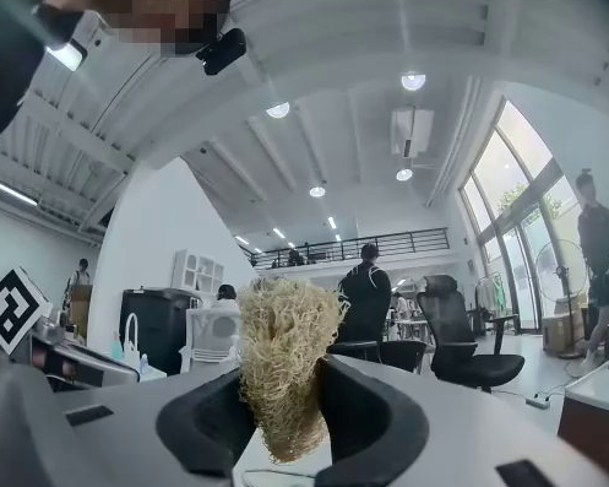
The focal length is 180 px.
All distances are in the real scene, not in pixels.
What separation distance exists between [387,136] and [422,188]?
249.1cm

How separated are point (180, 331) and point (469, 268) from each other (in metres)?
6.518

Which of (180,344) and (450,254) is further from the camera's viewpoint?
(450,254)

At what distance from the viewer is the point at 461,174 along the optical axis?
171.33 inches

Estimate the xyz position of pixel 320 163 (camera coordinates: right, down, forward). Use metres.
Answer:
(0.549, -2.723, 6.137)

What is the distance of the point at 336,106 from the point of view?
433.9 centimetres

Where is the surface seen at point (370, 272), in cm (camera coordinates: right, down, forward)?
(45.4, 19.6, 121.9)

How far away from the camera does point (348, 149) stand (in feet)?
18.282

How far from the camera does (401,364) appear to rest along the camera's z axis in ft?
3.224

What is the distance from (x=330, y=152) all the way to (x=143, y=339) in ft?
20.679

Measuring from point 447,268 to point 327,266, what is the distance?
4.031 metres

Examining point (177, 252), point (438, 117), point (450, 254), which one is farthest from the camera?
point (450, 254)

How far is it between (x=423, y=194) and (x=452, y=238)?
6.426 ft

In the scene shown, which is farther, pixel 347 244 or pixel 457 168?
pixel 347 244

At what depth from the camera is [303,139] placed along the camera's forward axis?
5.358 meters

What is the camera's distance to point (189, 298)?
4.727ft

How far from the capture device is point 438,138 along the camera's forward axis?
4.216 metres

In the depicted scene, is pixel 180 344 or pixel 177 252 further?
pixel 177 252

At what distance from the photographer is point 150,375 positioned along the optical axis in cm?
65.3

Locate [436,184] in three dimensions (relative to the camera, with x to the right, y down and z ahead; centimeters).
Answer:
(409.6, -190.0, 504.3)

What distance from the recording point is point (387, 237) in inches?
240.14

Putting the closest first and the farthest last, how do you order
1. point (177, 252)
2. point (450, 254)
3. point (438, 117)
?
point (177, 252)
point (438, 117)
point (450, 254)

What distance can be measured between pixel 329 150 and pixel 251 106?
194.77 inches
